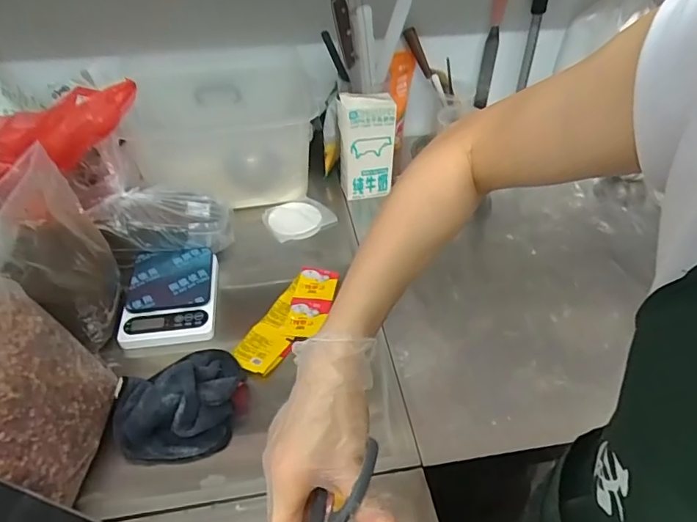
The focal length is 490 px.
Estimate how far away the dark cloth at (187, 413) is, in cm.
62.8
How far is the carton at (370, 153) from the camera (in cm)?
96.2
